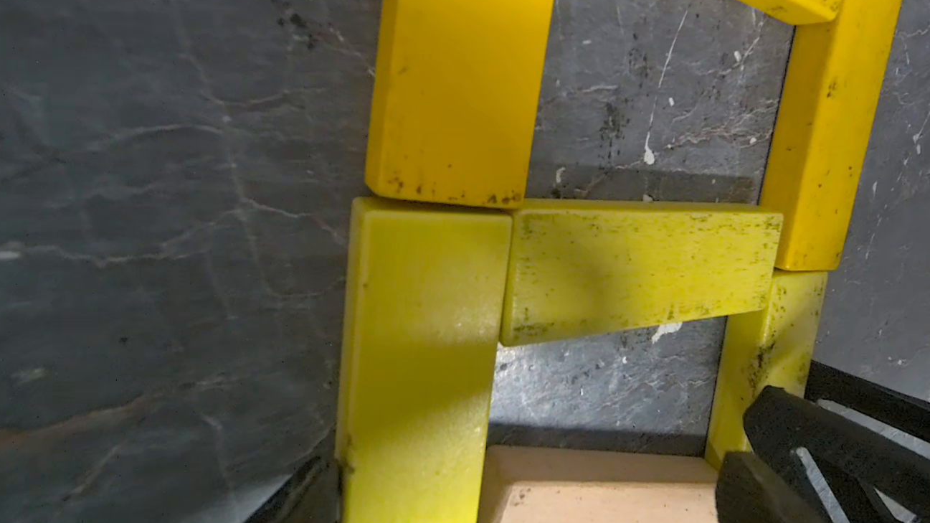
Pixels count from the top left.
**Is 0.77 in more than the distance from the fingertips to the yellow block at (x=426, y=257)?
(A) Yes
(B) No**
B

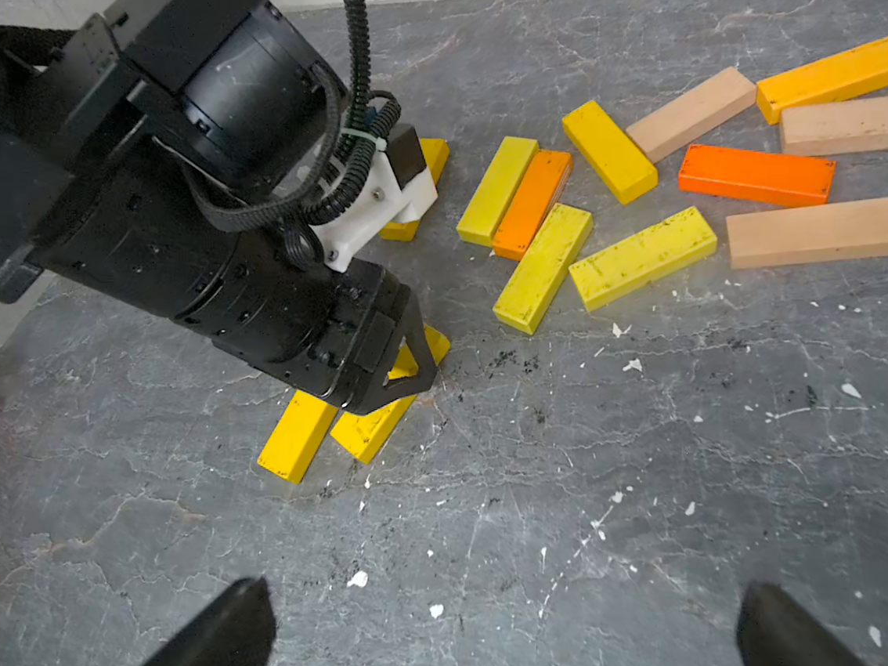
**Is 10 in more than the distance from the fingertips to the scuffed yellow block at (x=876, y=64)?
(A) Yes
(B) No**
B

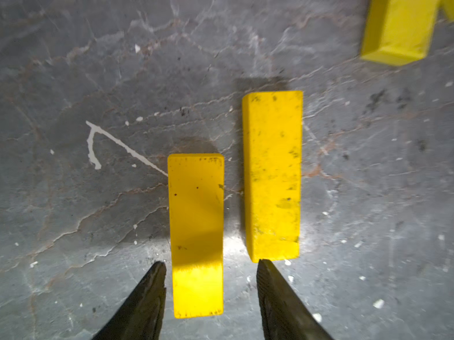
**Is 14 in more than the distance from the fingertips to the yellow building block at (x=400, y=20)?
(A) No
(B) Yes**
B

